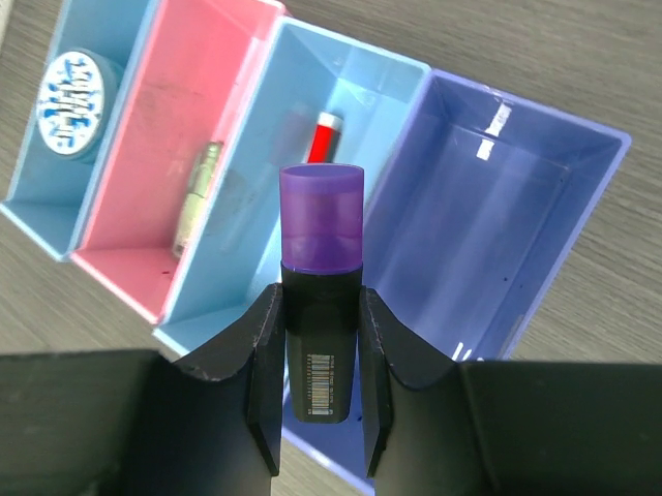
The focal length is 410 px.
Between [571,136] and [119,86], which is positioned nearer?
[571,136]

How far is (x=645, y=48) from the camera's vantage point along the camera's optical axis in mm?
187

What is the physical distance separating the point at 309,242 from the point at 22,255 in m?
0.368

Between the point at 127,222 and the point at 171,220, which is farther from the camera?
the point at 171,220

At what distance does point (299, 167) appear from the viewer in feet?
0.412

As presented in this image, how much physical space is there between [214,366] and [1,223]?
1.376ft

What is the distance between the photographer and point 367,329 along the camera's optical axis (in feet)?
0.336

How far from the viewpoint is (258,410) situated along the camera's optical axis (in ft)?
0.241

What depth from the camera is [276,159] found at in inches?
8.76

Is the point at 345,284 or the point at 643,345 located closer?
the point at 345,284

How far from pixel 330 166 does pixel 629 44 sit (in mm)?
169

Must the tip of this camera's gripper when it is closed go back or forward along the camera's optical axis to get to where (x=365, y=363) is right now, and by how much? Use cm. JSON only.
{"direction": "back", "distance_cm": 4.4}

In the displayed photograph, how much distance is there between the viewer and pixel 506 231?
0.690ft

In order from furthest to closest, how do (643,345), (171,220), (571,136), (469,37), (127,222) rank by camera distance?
1. (171,220)
2. (127,222)
3. (469,37)
4. (643,345)
5. (571,136)

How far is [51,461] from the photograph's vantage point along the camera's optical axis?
0.096 ft

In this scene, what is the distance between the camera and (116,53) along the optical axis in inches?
10.49

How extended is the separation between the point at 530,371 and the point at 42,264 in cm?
42.2

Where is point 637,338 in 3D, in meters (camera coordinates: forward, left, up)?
(0.192, -0.146, -0.044)

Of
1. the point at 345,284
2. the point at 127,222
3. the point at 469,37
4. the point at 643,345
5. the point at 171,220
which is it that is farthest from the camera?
the point at 171,220

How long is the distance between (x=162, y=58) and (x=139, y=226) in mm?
103

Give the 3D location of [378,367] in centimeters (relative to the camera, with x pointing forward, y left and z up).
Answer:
(7.9, -0.9, -2.3)

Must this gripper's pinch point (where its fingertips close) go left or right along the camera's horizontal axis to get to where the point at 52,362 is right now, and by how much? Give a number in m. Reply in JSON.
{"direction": "left", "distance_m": 0.021}

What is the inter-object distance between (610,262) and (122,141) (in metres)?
0.260

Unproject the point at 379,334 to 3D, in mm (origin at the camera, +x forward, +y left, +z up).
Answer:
(96, -11, -21)

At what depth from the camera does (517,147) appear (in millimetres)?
204

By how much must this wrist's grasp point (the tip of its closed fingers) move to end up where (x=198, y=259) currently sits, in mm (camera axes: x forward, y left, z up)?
(56, 66, 12)

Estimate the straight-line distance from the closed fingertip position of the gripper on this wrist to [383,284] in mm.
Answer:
93
